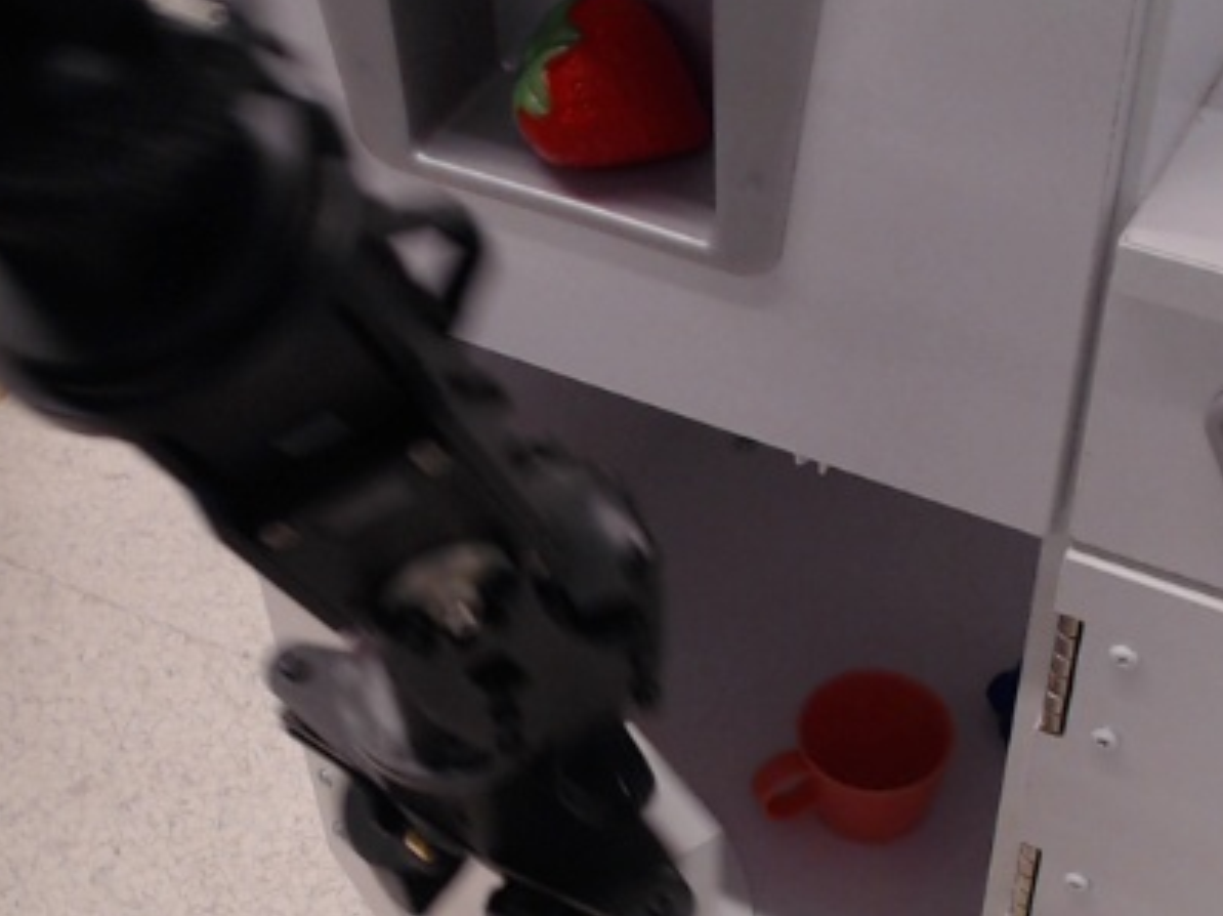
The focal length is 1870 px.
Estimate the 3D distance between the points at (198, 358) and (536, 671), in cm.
10.2
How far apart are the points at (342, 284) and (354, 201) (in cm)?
0.9
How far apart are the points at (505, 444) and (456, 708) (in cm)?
4.9
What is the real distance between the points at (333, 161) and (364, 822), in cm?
21.2
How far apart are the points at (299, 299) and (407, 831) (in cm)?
21.2
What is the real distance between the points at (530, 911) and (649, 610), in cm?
9.8
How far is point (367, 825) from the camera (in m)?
0.39
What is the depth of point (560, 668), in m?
0.29
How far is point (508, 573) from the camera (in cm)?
26.9
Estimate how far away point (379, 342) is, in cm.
22.5
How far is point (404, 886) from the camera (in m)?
0.42
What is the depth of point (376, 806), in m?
0.39
